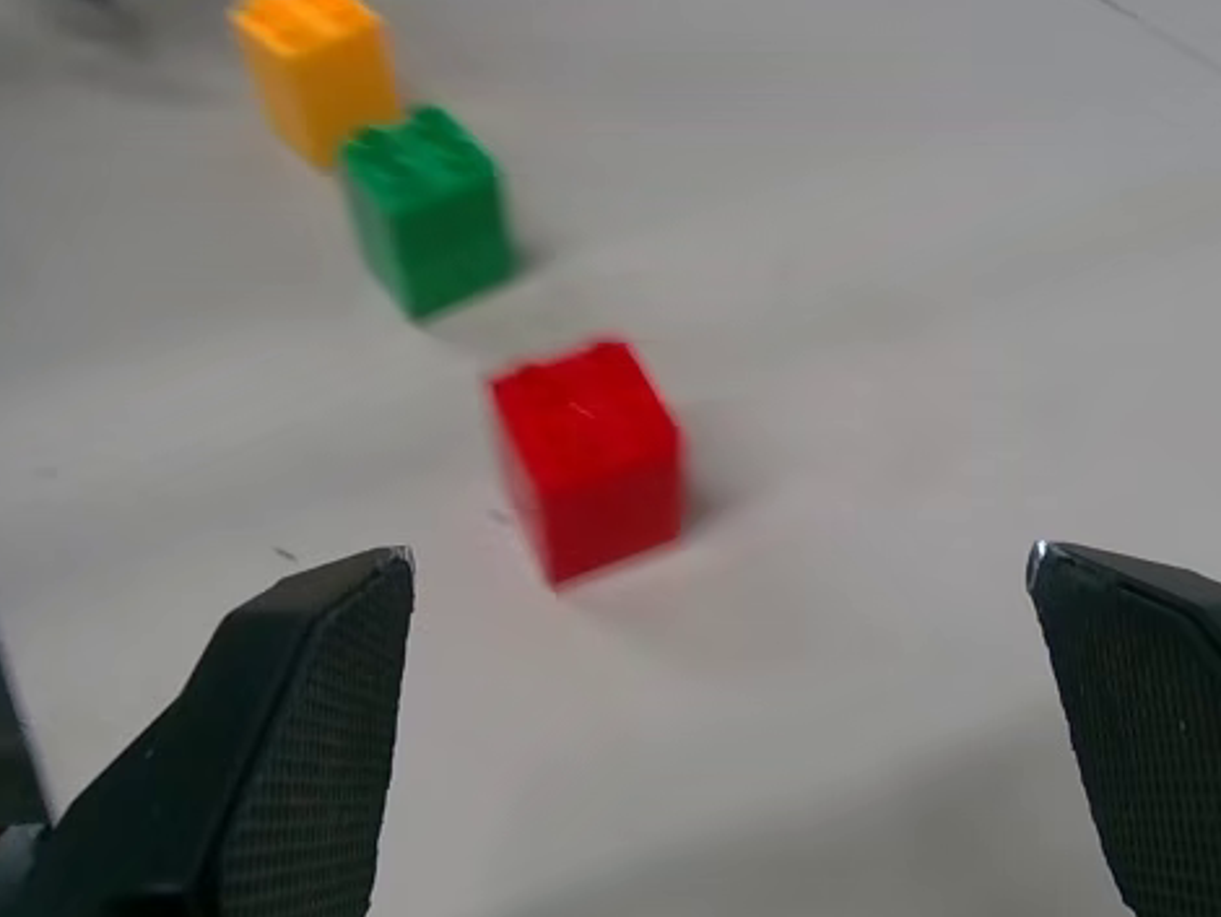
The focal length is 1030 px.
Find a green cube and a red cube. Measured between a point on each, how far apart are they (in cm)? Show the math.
Green cube: at (422, 188), depth ≈ 24.0 cm
Red cube: at (591, 440), depth ≈ 19.6 cm
Gap in the image plane ≈ 7.3 cm
Depth gap = 24.0 − 19.6 = 4.4 cm
Distance = √(gap in the image plane² + depth gap²) = √(7.3² + 4.4²) = 8.5 cm
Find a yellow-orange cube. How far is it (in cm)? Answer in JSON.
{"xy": [318, 50], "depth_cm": 27.3}
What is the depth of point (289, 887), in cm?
6.7
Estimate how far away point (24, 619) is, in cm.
21.3
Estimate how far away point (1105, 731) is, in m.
0.087
